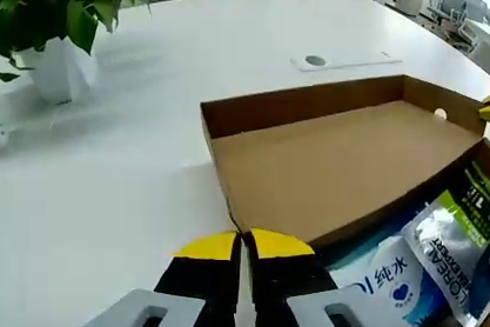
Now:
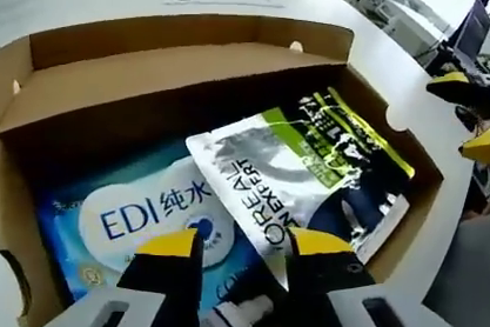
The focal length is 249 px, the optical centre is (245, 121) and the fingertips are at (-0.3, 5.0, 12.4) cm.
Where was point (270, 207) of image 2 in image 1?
[452, 270]
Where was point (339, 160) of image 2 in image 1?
[485, 225]
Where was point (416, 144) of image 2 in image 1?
out of view
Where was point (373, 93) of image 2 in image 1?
out of view
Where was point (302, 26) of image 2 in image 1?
[445, 95]
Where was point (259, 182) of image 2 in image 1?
[446, 254]
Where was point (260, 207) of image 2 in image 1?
[447, 271]
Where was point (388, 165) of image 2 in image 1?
out of view
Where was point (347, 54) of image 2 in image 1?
[483, 128]
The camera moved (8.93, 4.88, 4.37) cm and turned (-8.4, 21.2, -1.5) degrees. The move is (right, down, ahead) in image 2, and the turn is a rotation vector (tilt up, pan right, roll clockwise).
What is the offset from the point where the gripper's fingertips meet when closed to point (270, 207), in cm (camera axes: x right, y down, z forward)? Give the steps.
Match in image 1: (452, 270)
Lens distortion: too large to triangulate
Estimated depth ~ 13.5 cm
Right of the camera ~ 1.4 cm
Down from the camera ~ 4.9 cm
From the fingertips = (right, down, depth) - fingertips = (1.4, 4.9, 13.5) - (-0.3, 5.0, 12.4) = (1.7, -0.1, 1.1) cm
Is that point where the fingertips would close? maybe
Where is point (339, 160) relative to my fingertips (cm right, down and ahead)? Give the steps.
Match in image 1: (485, 225)
Lens distortion: too large to triangulate
Estimated depth ~ 17.6 cm
Right of the camera ~ 7.0 cm
Down from the camera ~ 2.9 cm
From the fingertips = (right, down, depth) - fingertips = (7.0, 2.9, 17.6) - (-0.3, 5.0, 12.4) = (7.3, -2.1, 5.2) cm
Is that point where the fingertips would close? no
